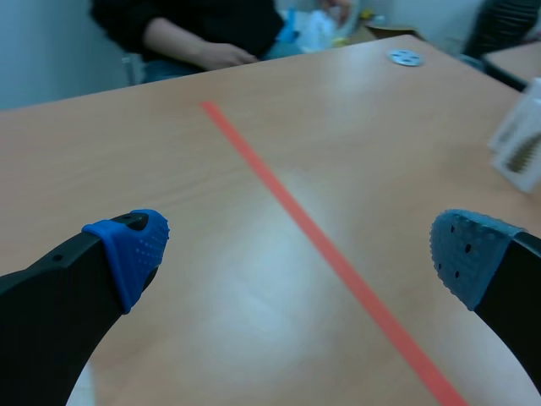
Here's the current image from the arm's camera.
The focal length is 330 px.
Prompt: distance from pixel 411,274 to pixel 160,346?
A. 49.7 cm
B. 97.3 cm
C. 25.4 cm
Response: C. 25.4 cm

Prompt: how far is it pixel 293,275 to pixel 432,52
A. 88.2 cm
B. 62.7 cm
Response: B. 62.7 cm

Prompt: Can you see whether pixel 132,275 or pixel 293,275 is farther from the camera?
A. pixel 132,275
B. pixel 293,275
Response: B. pixel 293,275

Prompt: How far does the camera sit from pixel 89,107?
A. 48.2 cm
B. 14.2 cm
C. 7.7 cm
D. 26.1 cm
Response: A. 48.2 cm

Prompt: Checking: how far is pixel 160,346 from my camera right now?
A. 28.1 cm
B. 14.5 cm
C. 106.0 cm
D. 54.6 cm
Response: A. 28.1 cm

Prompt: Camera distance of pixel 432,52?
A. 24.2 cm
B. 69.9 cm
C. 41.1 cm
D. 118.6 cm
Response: B. 69.9 cm

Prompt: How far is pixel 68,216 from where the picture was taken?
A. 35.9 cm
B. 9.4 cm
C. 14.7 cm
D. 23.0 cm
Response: A. 35.9 cm

